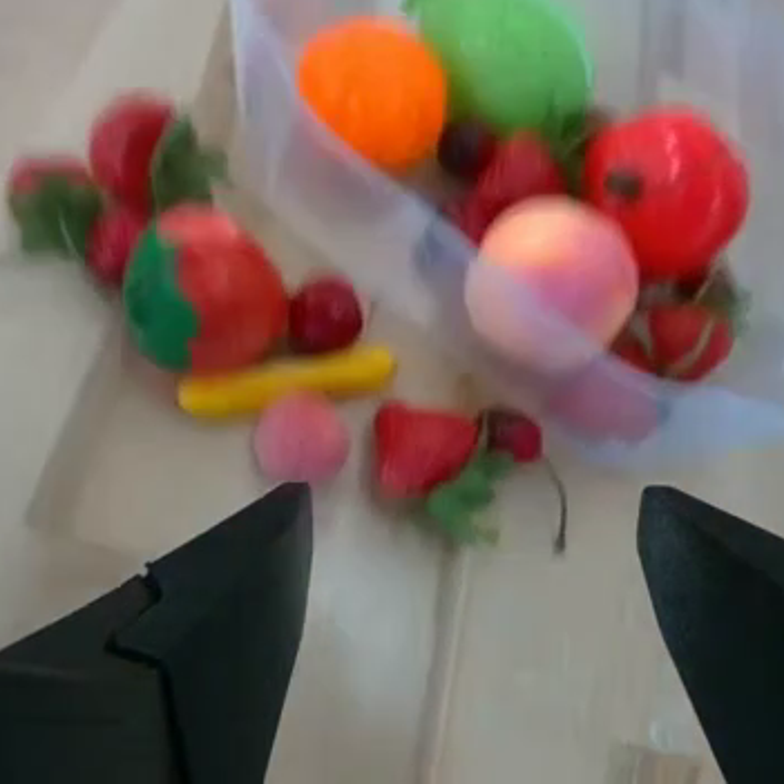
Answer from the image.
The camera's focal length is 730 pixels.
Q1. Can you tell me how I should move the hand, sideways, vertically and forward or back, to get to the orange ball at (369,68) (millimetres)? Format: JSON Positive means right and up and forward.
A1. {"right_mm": -25, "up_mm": 73, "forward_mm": 157}

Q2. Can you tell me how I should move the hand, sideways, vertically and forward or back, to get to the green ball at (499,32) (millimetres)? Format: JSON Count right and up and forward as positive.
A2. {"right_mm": 19, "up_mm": 87, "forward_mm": 181}

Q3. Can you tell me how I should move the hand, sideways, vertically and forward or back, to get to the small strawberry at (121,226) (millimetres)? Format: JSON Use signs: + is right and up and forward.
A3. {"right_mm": -95, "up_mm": 28, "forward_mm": 117}

